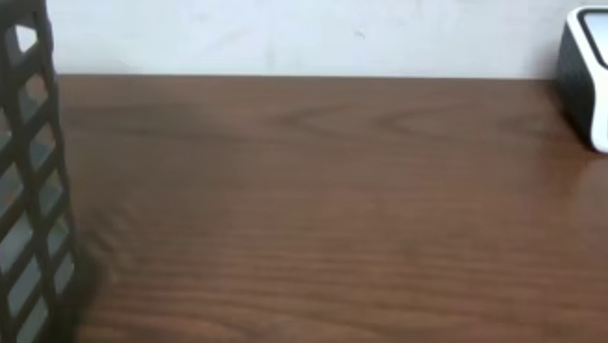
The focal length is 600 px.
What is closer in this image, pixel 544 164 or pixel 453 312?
pixel 453 312

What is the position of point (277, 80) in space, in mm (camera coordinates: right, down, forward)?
(-26, -91, 611)

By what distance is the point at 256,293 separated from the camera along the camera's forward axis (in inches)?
13.79

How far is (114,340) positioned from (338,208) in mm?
169

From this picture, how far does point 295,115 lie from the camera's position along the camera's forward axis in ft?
1.778

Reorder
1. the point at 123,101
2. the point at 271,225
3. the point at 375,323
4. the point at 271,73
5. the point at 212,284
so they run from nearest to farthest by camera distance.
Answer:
the point at 375,323 → the point at 212,284 → the point at 271,225 → the point at 123,101 → the point at 271,73

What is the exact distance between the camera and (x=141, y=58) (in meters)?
0.621

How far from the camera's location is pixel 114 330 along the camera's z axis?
0.328 m

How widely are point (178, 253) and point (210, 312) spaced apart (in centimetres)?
5.9

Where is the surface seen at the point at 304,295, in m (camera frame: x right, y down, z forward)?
(0.001, 0.072, 0.348)

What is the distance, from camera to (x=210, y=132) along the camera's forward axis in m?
0.519

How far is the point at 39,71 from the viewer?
0.252 m

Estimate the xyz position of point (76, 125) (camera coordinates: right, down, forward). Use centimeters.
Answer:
(-19.3, -3.9, 53.2)

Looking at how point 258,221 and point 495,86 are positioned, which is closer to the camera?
point 258,221

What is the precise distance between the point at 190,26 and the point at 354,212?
0.290 metres

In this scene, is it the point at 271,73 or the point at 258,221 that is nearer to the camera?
the point at 258,221

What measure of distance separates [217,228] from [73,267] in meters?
0.115

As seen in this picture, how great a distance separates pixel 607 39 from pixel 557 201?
16.3 centimetres

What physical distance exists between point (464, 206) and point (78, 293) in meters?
0.254

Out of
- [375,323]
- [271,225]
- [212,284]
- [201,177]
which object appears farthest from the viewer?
[201,177]

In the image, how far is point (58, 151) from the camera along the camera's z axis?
274mm

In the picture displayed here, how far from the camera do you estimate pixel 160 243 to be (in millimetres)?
391

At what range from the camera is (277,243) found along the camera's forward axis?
15.30 inches
